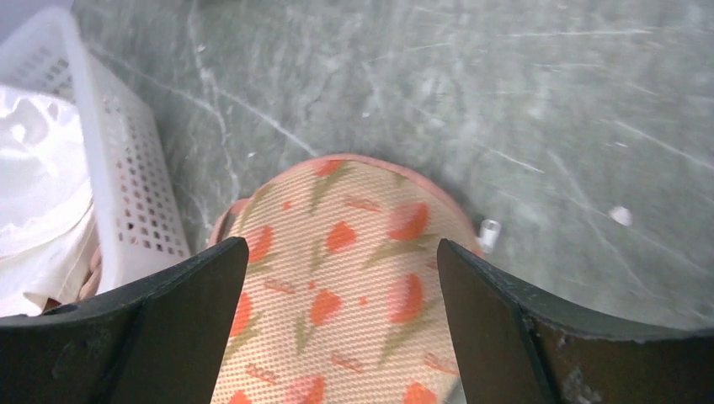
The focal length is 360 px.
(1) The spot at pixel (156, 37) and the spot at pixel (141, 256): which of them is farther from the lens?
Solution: The spot at pixel (156, 37)
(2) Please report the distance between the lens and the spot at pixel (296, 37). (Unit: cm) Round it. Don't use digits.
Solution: Thirty-two centimetres
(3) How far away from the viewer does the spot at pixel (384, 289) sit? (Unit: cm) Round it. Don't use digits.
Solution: Twenty-one centimetres
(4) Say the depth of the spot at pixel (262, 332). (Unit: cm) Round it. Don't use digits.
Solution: Twenty-three centimetres
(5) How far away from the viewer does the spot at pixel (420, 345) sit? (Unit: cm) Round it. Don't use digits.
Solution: Twenty centimetres
